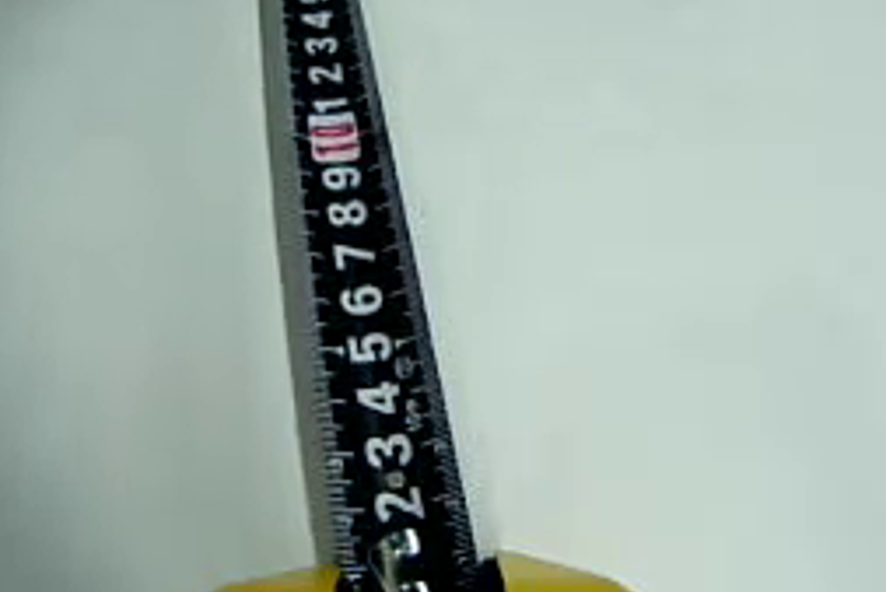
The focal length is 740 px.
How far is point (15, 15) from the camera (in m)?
0.209
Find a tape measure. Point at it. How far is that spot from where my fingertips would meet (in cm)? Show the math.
Where the fingertips would meet: pixel (418, 558), depth ≈ 12.5 cm
Tape measure: pixel (362, 355), depth ≈ 13.7 cm
Ahead = object depth - fingertip depth = 13.7 - 12.5 = 1.2 cm
Right of the fingertips ≈ -1.0 cm
Down from the fingertips ≈ -3.6 cm
Distance = √(ahead² + right² + down²) = √(1.2² + (-1.0)² + (-3.6)²) = 3.9 cm
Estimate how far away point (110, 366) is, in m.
0.149
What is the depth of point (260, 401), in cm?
14.4
